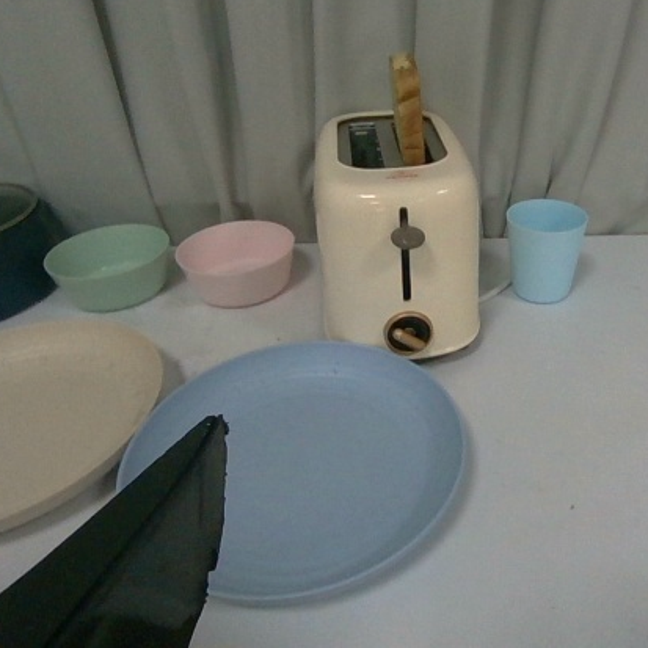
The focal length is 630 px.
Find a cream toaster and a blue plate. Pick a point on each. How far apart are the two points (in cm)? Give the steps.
Cream toaster: pixel (399, 228), depth ≈ 45.4 cm
Blue plate: pixel (347, 436), depth ≈ 45.8 cm
Offset in the image plane ≈ 15.7 cm
Depth offset = 45.8 - 45.4 = 0.4 cm
Distance = √(offset in the image plane² + depth offset²) = √(15.7² + 0.4²) = 15.7 cm
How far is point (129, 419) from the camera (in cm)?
46.6
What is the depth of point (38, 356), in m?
0.541
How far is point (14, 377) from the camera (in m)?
0.522
